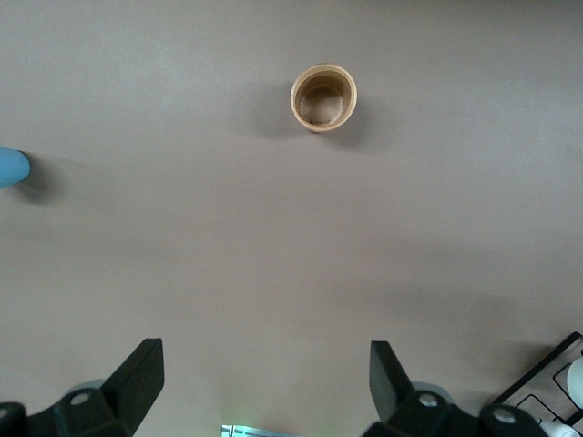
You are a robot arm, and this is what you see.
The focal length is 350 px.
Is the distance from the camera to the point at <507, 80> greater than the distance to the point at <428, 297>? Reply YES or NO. NO.
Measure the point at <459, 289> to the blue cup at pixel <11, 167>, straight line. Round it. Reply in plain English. The distance of the point at <459, 289> from the blue cup at pixel <11, 167> is about 77 centimeters.
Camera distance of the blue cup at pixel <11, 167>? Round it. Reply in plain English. Along the camera's viewing axis, the blue cup at pixel <11, 167> is 56 centimeters out.
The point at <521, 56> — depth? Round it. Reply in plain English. The camera is separated from the point at <521, 56> by 53 centimeters.
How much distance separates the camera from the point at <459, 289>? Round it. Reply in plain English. The range from the camera to the point at <459, 289> is 62 centimeters.
